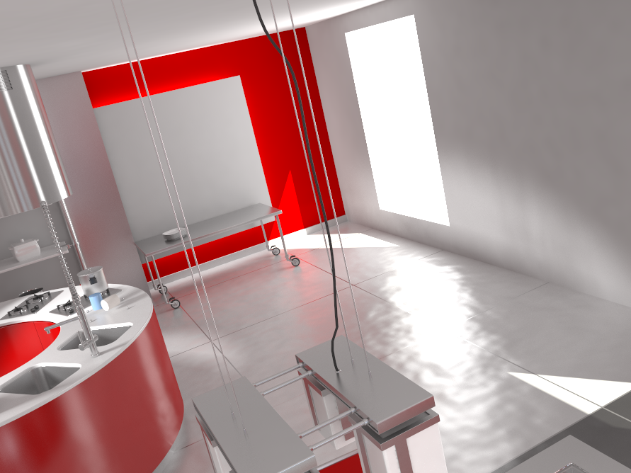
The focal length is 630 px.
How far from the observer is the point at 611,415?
3481 mm

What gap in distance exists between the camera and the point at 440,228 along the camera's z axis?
21.5 feet

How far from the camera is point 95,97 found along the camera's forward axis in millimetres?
7018

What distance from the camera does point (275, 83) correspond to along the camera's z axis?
25.8 ft

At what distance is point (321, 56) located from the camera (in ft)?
25.4

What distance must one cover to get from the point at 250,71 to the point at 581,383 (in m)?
5.43

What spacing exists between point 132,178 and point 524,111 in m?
4.27

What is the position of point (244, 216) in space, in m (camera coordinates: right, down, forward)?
(-0.80, -0.23, 7.14)

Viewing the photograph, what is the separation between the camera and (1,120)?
13.7ft

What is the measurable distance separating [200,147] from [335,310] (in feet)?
21.4

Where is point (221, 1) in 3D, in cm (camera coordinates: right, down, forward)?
(-48, -120, 321)

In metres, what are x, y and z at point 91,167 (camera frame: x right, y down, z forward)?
(-2.41, -0.74, 6.77)

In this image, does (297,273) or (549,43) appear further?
(297,273)

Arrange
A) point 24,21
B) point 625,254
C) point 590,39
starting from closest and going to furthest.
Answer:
point 24,21
point 590,39
point 625,254

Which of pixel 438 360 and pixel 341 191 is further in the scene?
pixel 341 191

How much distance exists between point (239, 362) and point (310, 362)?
4170mm

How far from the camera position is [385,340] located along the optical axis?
4.96m

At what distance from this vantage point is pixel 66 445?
3.32m

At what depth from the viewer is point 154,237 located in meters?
7.13

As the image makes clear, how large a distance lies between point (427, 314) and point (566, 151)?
1.70 meters

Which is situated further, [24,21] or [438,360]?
[438,360]

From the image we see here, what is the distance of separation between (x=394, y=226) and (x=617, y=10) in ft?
12.7

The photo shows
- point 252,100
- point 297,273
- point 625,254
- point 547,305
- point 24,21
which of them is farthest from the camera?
point 252,100
